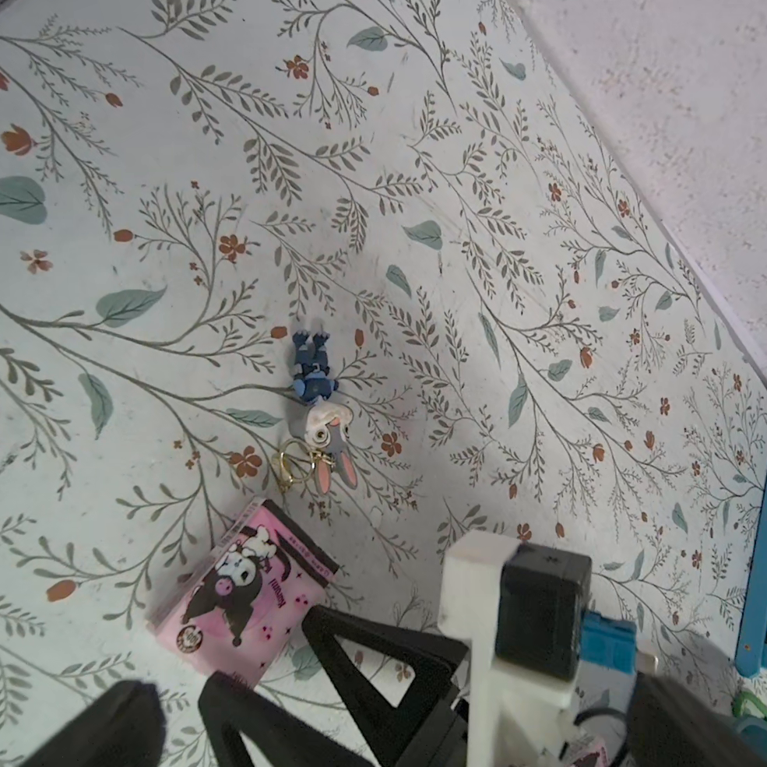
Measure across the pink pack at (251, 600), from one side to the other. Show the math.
Physical size ≈ 5.3 cm
Opposite edges: (203, 561), (290, 632)
Size in pixels = √((290 − 203)² + (632 − 561)²) = 112 px
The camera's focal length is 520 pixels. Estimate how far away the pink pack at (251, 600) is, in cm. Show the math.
Distance = focal length × physical size / size in pixels = 520 × 5.3 / 112 = 24.6 cm
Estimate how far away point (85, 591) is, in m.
0.223
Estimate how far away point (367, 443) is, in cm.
31.6
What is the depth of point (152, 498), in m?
0.240
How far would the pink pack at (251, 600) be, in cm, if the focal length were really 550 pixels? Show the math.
Distance = focal length × physical size / size in pixels = 550 × 5.3 / 112 = 26.0 cm
